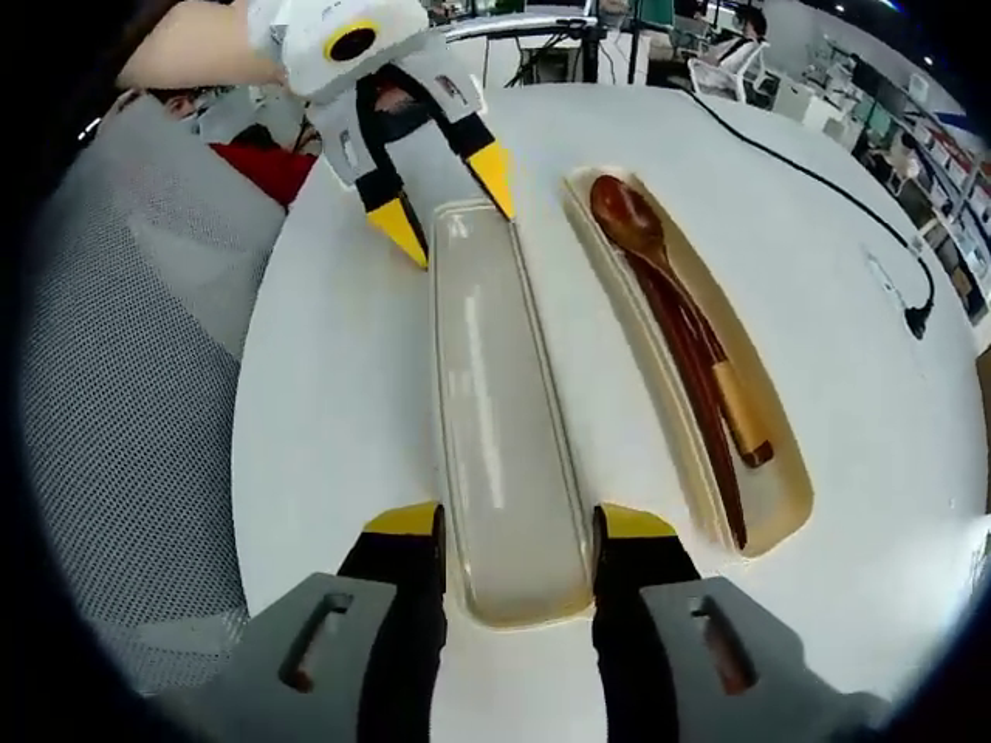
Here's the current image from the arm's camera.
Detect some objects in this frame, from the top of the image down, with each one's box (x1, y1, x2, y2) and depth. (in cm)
1. beige utensil box: [564, 167, 814, 557]; 9.6 cm
2. brown wooden chopsticks: [626, 252, 748, 550]; 13.9 cm

